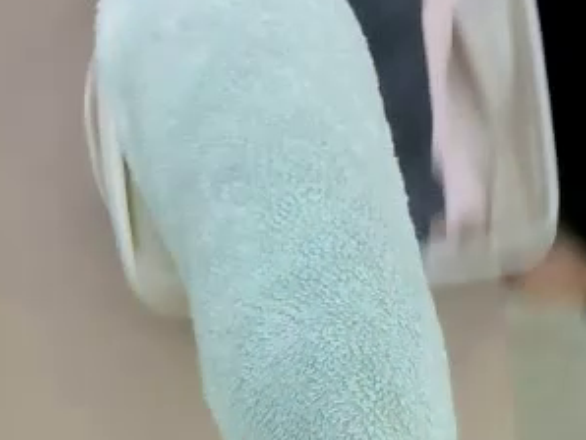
### Say which is nearer to the lens: pixel column 321, row 319 or pixel column 520, row 193. Tell me briefly.
Pixel column 321, row 319, it seems.

### Compute the norm of the vector from pixel column 531, row 52 to pixel column 189, row 124. Tell me briefly.
Straight line: 36 centimeters.

### Identify whichever of pixel column 569, row 393 and pixel column 451, row 167 lies farther from the camera. Answer in a sentence.
The more distant is pixel column 569, row 393.

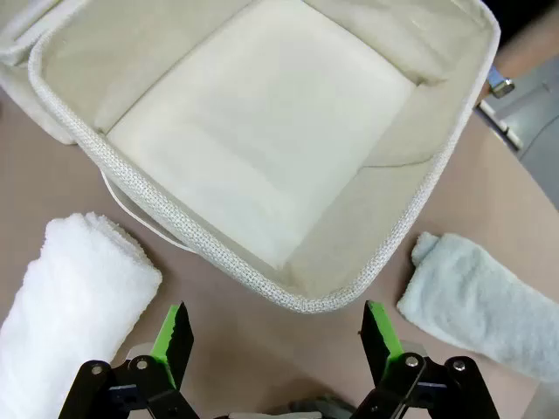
### Say which is nearer to the lens: pixel column 554, row 243 or pixel column 315, row 328. Tell me briefly.
Pixel column 315, row 328, it seems.

### Compute the norm of the vector from pixel column 554, row 243 to pixel column 377, row 159. Tell me briefly.
Straight line: 31 centimeters.

### Identify whichever of pixel column 377, row 159 and pixel column 279, row 33 lies farther from the camera. Answer in a sentence.
The more distant is pixel column 279, row 33.

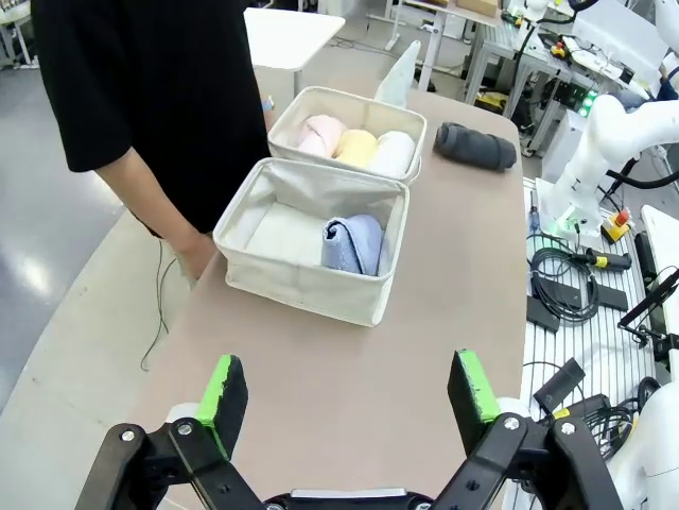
### Say which is nearer to the lens: pixel column 65, row 401 or pixel column 365, row 73. Tell me briefly.
Pixel column 65, row 401, it seems.

### Compute the norm of the vector from pixel column 281, row 213 to pixel column 390, row 328. Tell me briefly.
Straight line: 31 centimeters.

### Identify whichever of pixel column 281, row 213 and pixel column 390, row 328 lies farther from the camera. Answer in a sentence.
The more distant is pixel column 281, row 213.

